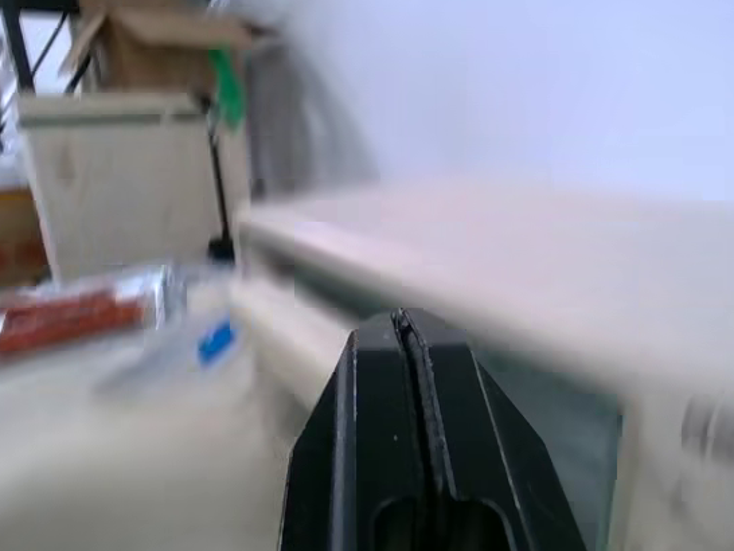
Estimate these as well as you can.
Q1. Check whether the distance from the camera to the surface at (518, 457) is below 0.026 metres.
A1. no

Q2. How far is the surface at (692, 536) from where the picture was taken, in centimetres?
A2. 12.4 centimetres

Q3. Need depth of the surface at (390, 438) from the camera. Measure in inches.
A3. 2.5 inches

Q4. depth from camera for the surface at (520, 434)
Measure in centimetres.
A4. 6.4 centimetres

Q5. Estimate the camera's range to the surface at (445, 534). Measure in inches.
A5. 2.4 inches

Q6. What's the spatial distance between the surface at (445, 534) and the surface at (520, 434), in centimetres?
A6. 1.5 centimetres

